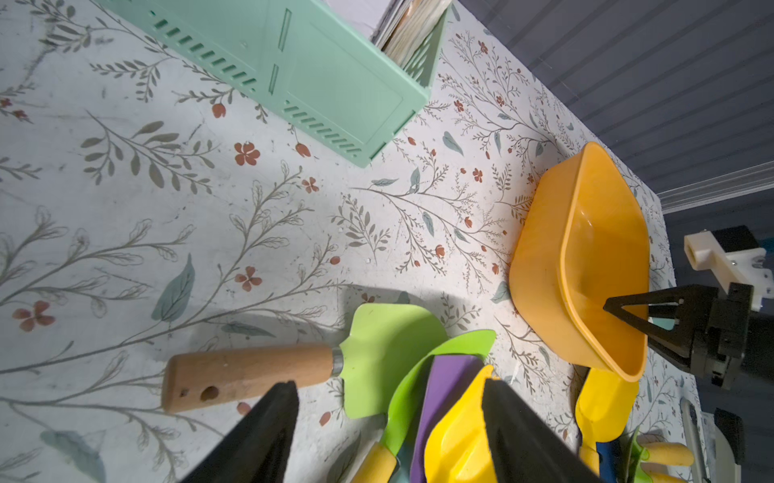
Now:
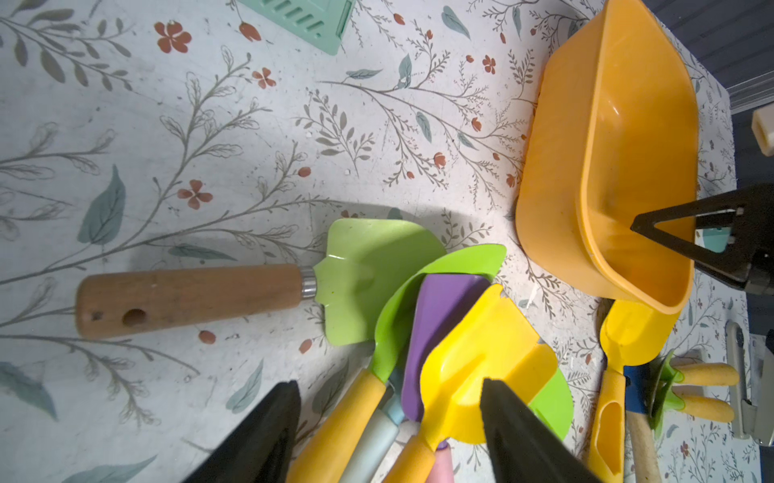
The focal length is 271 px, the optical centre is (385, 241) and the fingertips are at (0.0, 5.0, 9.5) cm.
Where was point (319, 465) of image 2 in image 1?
out of view
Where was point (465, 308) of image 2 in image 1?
[463, 386]
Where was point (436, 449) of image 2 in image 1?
out of view
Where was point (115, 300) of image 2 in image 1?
[198, 378]
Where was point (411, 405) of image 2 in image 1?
[416, 479]
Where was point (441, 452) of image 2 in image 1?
out of view
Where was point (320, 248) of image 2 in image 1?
[343, 327]
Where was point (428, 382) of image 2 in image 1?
[431, 456]
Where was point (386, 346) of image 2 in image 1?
[398, 420]
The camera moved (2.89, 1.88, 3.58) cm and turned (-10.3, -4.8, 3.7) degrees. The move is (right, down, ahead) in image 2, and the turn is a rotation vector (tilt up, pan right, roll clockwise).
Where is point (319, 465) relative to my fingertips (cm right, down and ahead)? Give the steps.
In image 1: out of view, so can't triangulate
Depth by eye: about 12.9 cm
Right of the camera: about -3.1 cm
Down from the camera: about 10.0 cm
Offset = (right, down, depth) - fingertips = (-3.1, 10.0, 12.9) - (0.0, 5.0, 9.5) = (-3.1, 5.0, 3.4) cm
Is that point where the fingertips would close? no
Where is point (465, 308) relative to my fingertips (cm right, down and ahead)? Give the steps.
In image 1: (463, 386)
Lens distortion: small
With the camera's turn undone = (463, 386) rotated by (10.3, 4.8, -3.7) degrees = (489, 326)
Parallax in x = 489 - 465 = 24 px
Pixels from centre = 489 - 385 = 104 px
Depth = (focal length * move right - pixels from centre * move ahead) / parallax = (271 * 2.89 - 104 * 3.58) / 24 = (783.19 - 372.32) / 24 = 410.87 / 24 = 17.1 cm
Right of the camera: about 5.0 cm
Down from the camera: about 4.0 cm
Offset = (right, down, depth) - fingertips = (5.0, 4.0, 17.1) - (0.0, 5.0, 9.5) = (5.0, -1.0, 7.6) cm
Is that point where the fingertips would close? no
